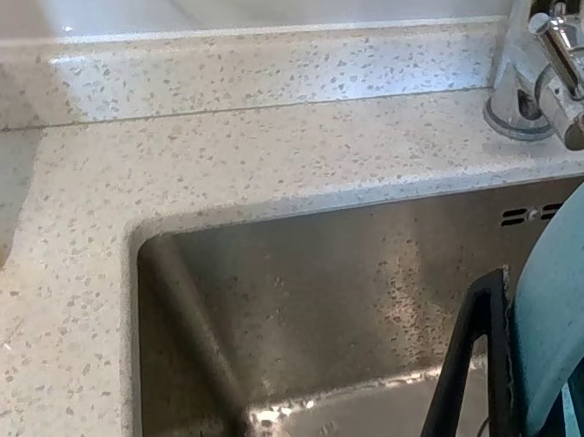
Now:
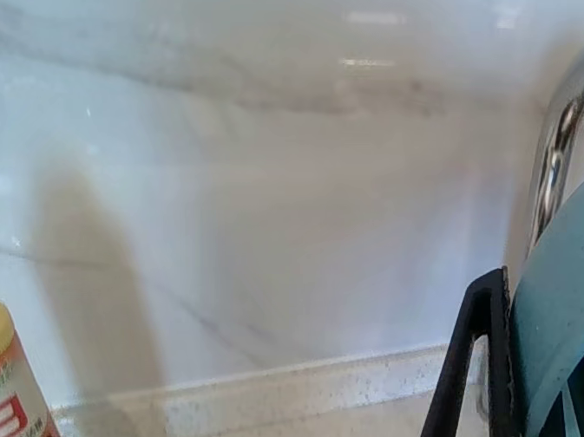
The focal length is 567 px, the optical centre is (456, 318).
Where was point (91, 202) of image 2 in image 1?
out of view
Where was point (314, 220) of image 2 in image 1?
out of view
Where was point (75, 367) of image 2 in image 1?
out of view
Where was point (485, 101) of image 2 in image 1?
out of view
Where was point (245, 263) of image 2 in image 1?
out of view
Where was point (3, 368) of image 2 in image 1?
out of view
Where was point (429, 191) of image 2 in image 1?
out of view
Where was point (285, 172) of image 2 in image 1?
out of view
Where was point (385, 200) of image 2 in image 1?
out of view
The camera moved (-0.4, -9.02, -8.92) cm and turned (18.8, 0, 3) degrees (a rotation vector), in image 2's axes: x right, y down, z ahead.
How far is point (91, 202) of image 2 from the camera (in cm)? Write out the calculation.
Same point in image 1: out of view, so can't triangulate
Depth ~ 35.7 cm
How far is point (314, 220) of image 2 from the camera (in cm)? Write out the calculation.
Same point in image 1: out of view, so can't triangulate
Depth ~ 41.5 cm
